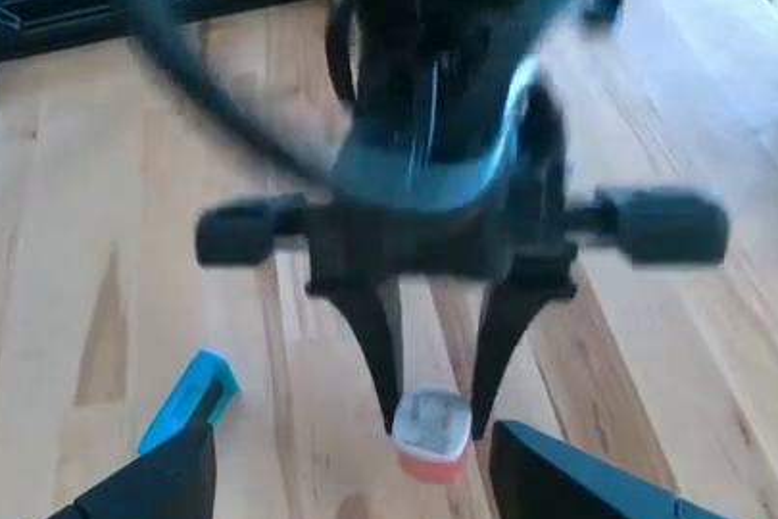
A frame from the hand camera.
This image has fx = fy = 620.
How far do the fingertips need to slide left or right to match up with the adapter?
Something like 3.8 cm to the right.
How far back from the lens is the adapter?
Approximately 25.0 cm.
